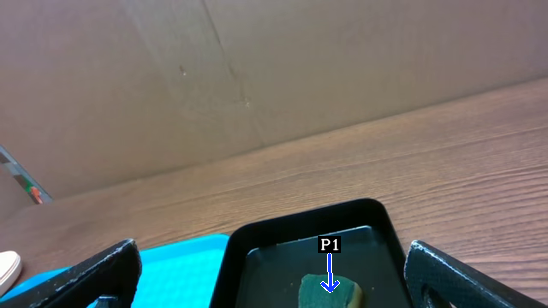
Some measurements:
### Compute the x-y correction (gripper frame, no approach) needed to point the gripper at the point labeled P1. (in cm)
5.1 right; 14.1 down

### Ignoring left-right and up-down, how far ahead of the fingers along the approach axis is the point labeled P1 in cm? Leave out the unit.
10.0

